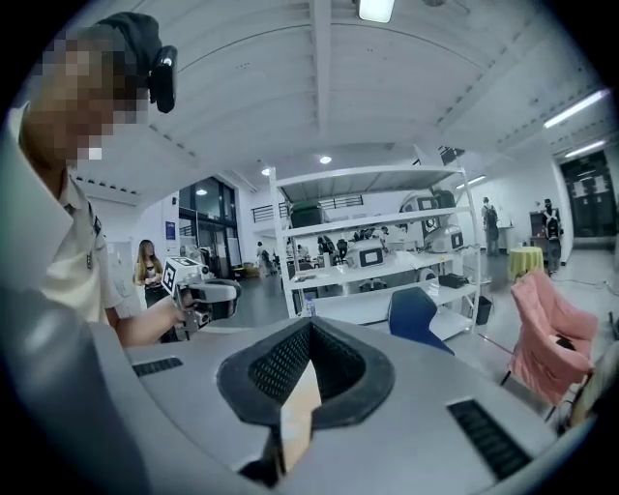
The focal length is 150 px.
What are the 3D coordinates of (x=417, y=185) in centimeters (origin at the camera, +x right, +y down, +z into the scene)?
(132.0, -77.0, 149.2)

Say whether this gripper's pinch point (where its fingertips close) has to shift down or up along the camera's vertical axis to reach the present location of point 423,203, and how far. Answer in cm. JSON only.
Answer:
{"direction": "up", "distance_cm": 49.0}

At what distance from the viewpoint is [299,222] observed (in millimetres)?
1222

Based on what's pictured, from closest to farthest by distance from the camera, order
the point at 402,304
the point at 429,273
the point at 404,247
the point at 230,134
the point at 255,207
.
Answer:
the point at 402,304 < the point at 230,134 < the point at 429,273 < the point at 404,247 < the point at 255,207

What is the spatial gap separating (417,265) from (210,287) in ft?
4.376

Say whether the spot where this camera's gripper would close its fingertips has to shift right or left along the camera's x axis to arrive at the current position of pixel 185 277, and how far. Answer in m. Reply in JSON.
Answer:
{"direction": "left", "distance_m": 0.250}

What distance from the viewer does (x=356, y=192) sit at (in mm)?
1652

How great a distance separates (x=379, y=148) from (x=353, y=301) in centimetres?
672.4

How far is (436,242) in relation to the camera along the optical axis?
1216mm

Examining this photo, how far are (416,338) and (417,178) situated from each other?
1.551 meters

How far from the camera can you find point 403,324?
97.7 centimetres

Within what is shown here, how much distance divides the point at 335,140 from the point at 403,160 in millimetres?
5822

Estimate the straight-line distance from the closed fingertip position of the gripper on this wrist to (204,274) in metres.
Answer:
0.296

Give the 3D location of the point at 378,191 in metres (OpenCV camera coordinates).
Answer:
(0.862, -0.703, 1.690)

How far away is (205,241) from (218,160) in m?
3.803

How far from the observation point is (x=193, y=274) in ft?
0.864

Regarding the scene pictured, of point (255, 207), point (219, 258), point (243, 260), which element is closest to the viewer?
point (219, 258)

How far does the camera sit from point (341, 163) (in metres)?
5.611

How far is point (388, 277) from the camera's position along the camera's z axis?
11.011 ft

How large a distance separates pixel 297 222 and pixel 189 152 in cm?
205.5

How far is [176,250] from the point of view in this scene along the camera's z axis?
295.2cm

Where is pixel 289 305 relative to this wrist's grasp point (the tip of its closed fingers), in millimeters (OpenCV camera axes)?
(-163, 424, 1022)

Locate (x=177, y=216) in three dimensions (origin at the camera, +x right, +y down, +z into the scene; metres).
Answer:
(-3.576, -0.838, 3.074)

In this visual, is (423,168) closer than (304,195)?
Yes

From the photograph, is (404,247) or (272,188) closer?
(272,188)

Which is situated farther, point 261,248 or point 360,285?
point 261,248

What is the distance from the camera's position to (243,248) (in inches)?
269.31
